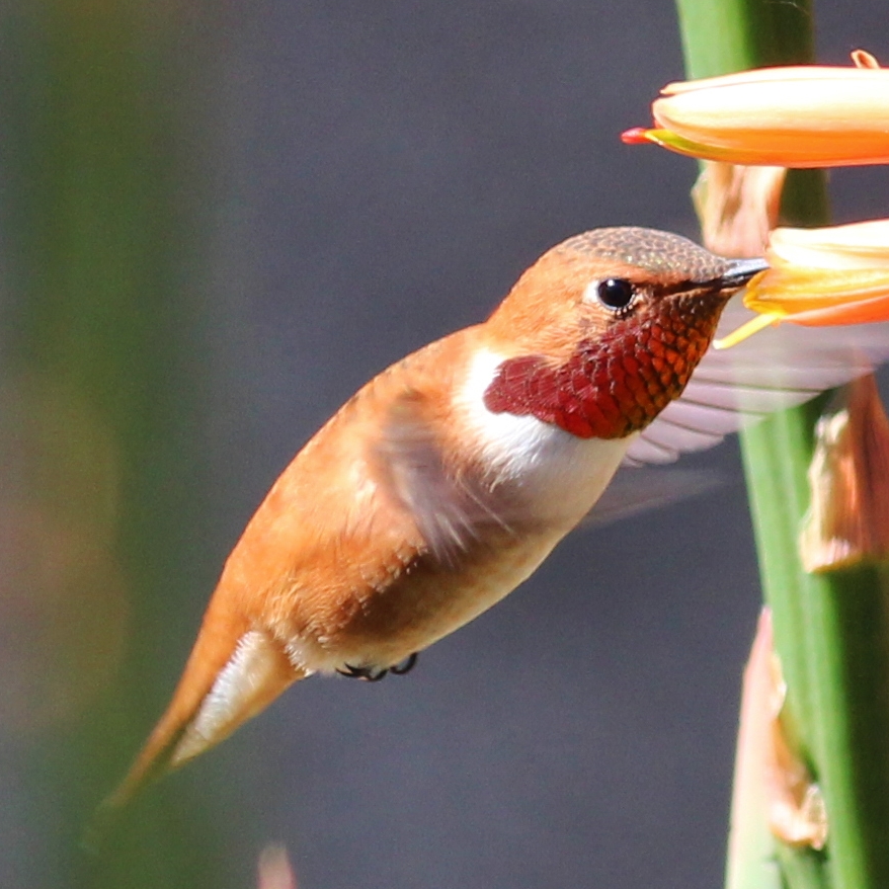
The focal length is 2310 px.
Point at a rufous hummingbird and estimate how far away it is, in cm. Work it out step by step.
Location: (450, 481)
Edge pixels: (111, 800), (704, 250)
Span in pixels = √((704 − 111)² + (800 − 250)²) = 809 px
Real span ≈ 7.0 cm
Depth = focal length × real span / span in pixels = 2310 × 7.0 / 809 = 20.0 cm
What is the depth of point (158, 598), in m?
0.117
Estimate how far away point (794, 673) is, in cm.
15.8
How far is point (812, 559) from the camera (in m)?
0.155
